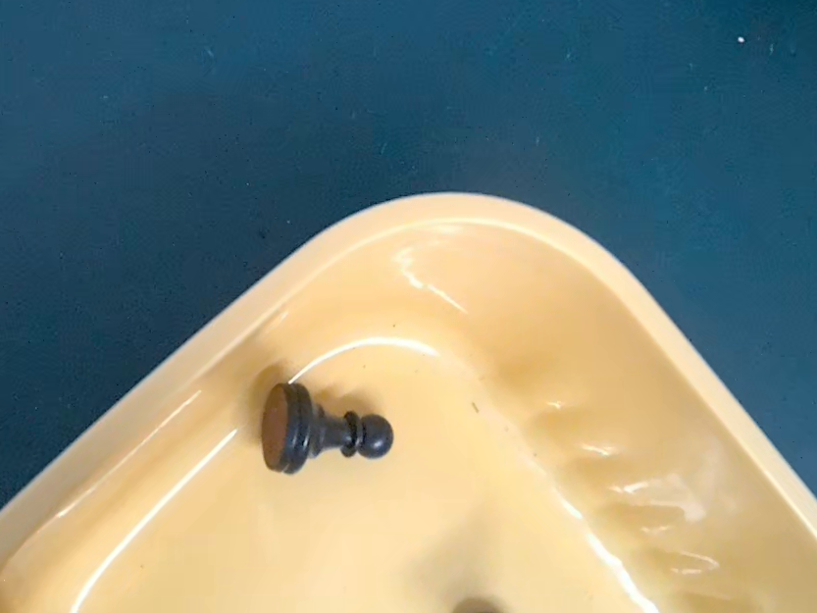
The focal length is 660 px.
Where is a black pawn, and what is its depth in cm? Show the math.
Location: (323, 434)
Opposite edges: (261, 433), (375, 414)
Apparent size = √((375 − 261)² + (433 − 414)²) = 116 px
Actual size ≈ 3.0 cm
Distance from the camera = focal length × actual size ÷ apparent size = 660 × 3.0 ÷ 116 = 17.1 cm
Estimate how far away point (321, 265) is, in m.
0.118
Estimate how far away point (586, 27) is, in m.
0.209
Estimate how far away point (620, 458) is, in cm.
16.1
